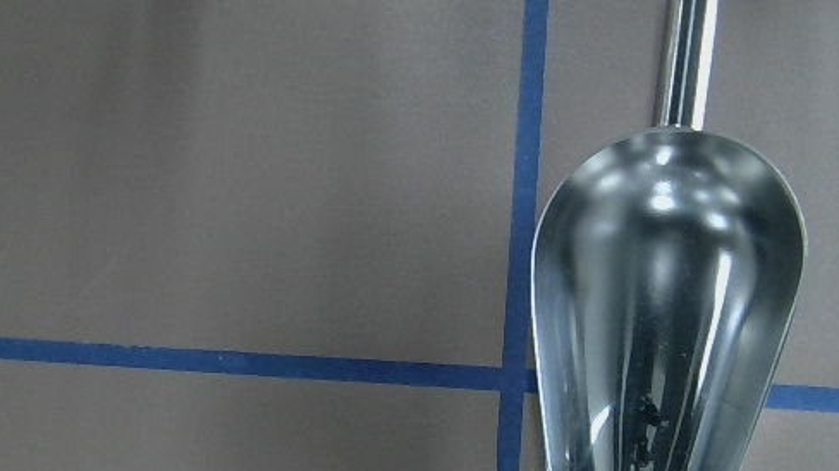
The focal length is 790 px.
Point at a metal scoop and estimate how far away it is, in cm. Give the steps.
Pixel: (666, 334)
Opposite edges: (538, 220), (802, 220)
Span in the image = 802 − 538 = 264 px
Actual span ≈ 9.6 cm
Depth = focal length × actual span / span in the image = 790 × 9.6 / 264 = 28.7 cm
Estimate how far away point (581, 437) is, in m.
0.312
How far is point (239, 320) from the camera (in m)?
0.349
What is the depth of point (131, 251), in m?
0.356
